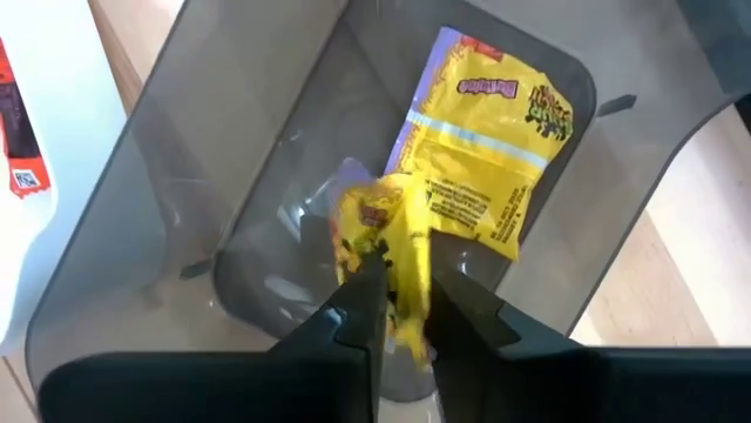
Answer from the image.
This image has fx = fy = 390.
[request] Shift the hand to face the yellow candy packet at (488, 125): how much over and up or down?
[reply] Right by 3.4cm; up by 3.4cm.
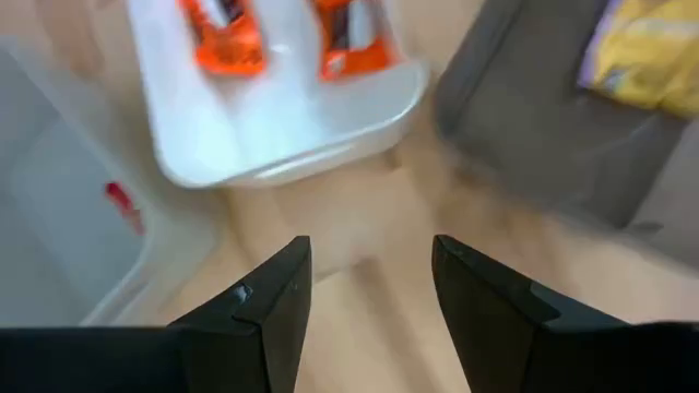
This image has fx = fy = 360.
[request] Shift the hand to face the yellow candy packet: how much over and up or down?
[reply] Right by 15.6cm; up by 5.2cm.
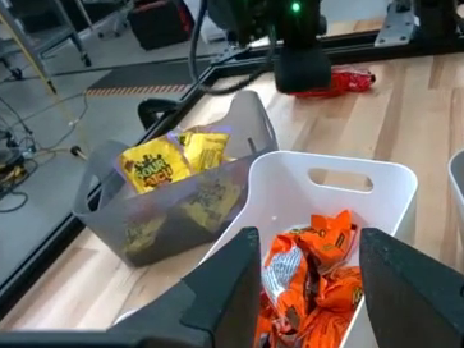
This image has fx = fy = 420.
[request] Shift the hand to face the orange wrapper at (341, 288): how much over and up or down?
[reply] Right by 3.6cm; down by 11.4cm.
